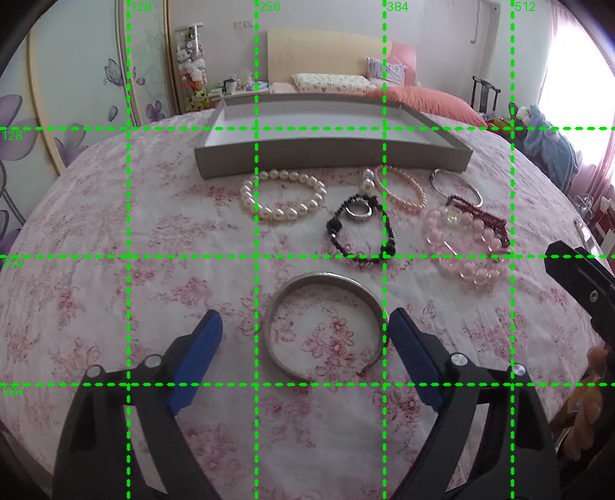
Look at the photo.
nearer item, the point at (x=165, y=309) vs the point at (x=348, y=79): point at (x=165, y=309)
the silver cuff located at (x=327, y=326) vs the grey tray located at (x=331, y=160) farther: grey tray
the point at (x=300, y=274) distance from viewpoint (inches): 5.8
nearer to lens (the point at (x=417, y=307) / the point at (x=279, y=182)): point at (x=417, y=307)
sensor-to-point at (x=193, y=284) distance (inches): 5.4
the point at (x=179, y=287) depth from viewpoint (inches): 5.3
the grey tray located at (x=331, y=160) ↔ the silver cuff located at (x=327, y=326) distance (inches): 6.5
